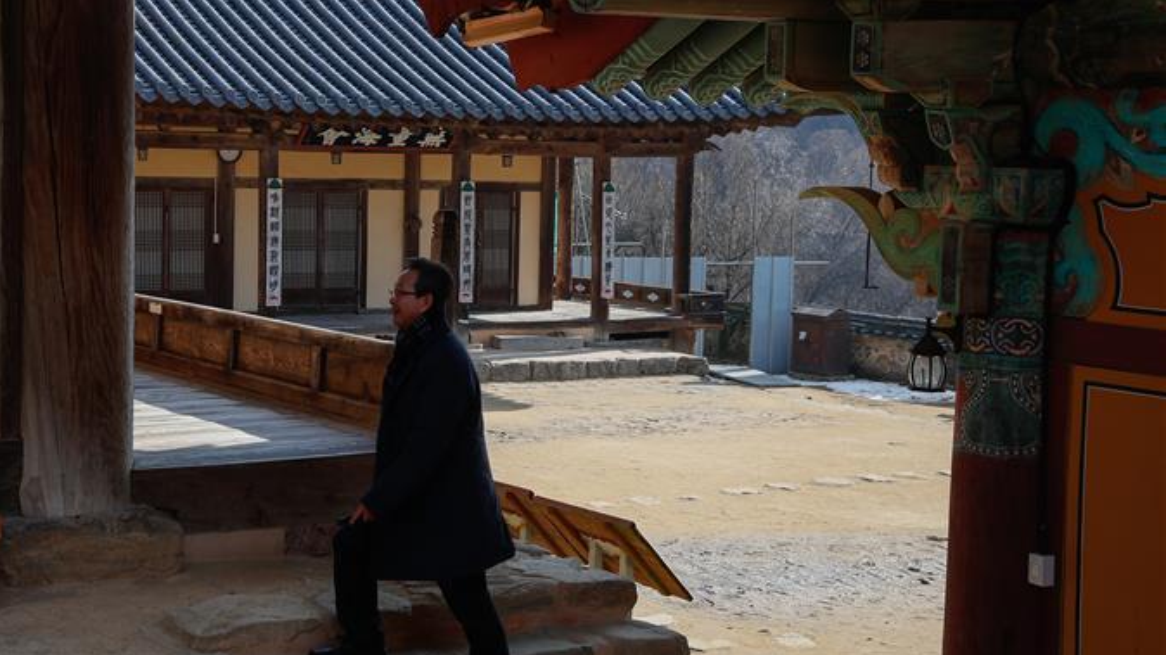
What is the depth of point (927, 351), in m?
6.781
